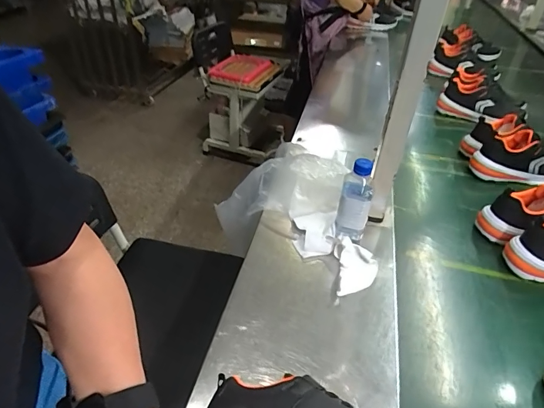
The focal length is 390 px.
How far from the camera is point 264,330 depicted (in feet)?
1.91

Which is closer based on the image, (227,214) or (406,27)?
(227,214)

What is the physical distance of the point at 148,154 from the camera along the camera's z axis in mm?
2346

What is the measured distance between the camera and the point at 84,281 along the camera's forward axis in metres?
0.33

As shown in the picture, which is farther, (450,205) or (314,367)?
(450,205)

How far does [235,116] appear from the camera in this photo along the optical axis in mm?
2056

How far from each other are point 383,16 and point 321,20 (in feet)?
1.33

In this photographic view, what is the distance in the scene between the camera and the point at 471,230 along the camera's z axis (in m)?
0.82

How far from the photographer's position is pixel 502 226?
0.77 metres

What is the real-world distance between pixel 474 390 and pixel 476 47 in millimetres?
1480

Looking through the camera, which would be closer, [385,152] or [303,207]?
[385,152]

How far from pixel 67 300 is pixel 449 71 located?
1.51 metres

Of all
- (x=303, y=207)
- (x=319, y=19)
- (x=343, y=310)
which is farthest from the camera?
(x=319, y=19)

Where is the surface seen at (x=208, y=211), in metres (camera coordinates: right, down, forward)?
(-0.298, 0.034, 1.804)

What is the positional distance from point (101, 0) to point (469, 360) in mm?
2526

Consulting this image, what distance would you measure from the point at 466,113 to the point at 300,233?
30.08 inches

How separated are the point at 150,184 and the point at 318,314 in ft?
5.51

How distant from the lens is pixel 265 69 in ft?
6.57

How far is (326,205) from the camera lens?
807mm

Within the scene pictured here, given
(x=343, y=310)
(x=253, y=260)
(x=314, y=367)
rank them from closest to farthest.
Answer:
(x=314, y=367), (x=343, y=310), (x=253, y=260)

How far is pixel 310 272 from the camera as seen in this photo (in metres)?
0.68

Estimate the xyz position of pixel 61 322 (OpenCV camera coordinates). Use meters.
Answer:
(-0.175, 0.098, 0.321)

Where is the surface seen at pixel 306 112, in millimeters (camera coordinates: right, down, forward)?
(110, -286, 1210)
